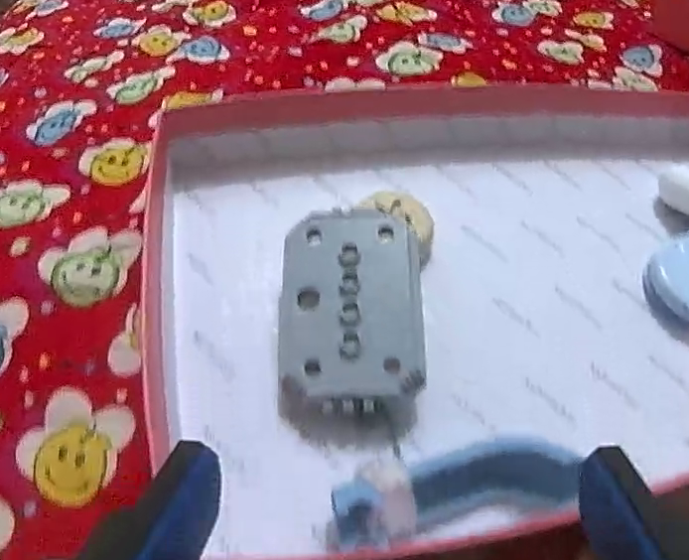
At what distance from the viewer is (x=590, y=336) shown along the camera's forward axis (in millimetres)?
211

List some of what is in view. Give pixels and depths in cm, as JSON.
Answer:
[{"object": "tray", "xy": [422, 107], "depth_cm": 25.0}]

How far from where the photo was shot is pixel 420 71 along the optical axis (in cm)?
32.2

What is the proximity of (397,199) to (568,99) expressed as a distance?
10.2 cm

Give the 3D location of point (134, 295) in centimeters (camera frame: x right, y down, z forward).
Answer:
(-7.7, 0.5, 21.3)

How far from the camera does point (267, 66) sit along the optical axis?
32.2 cm

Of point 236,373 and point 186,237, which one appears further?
point 186,237

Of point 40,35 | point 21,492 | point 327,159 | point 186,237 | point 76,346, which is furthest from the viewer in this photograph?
point 40,35

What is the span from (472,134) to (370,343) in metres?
0.126

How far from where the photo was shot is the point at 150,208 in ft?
0.637

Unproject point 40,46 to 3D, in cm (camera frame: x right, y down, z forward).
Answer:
(-22.5, -17.0, 38.2)

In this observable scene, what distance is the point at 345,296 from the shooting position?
18.8 centimetres

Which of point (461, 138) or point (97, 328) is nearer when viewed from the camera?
point (97, 328)

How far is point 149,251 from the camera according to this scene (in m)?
0.187

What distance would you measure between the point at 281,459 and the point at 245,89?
0.198m

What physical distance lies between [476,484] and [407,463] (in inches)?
0.89

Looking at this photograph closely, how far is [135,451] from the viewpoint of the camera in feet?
0.587

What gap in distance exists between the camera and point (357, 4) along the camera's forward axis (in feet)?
1.319
